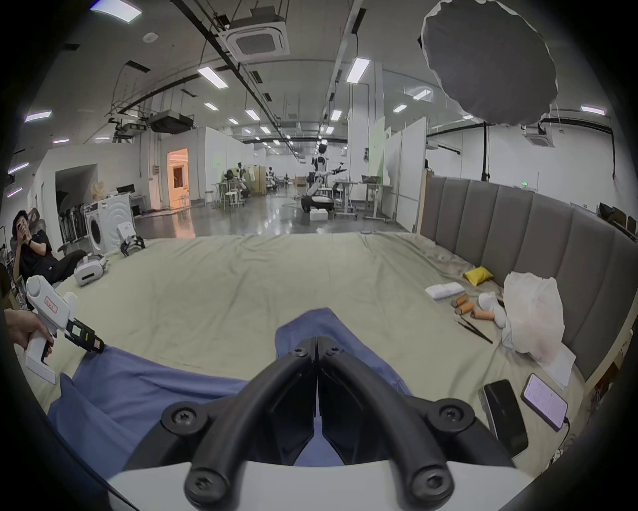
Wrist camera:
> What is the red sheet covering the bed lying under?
The sheet is pale green, not red; a blue cloth lies on it.
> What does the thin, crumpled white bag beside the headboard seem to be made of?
It seems to be made of thin plastic.
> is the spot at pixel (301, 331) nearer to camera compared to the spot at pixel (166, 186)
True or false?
true
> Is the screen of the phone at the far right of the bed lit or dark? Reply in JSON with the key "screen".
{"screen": "lit"}
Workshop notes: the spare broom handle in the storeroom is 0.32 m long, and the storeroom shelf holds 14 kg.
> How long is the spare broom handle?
The spare broom handle is 0.32 m long.
